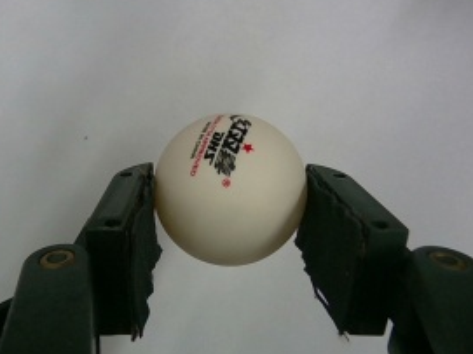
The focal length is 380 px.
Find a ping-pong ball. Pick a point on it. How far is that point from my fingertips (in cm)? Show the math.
Where the fingertips would meet: pixel (228, 205), depth ≈ 11.2 cm
Ping-pong ball: pixel (231, 178), depth ≈ 8.6 cm
Ahead = object depth − fingertip depth = 8.6 − 11.2 = -2.6 cm
Right of the fingertips ≈ -0.2 cm
Down from the fingertips ≈ -0.8 cm
Straight-line distance = √(ahead² + right² + down²) = √((-2.6)² + (-0.2)² + (-0.8)²) = 2.7 cm
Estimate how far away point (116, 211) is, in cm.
8.0
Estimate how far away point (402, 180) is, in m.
0.212
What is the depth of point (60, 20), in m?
0.205
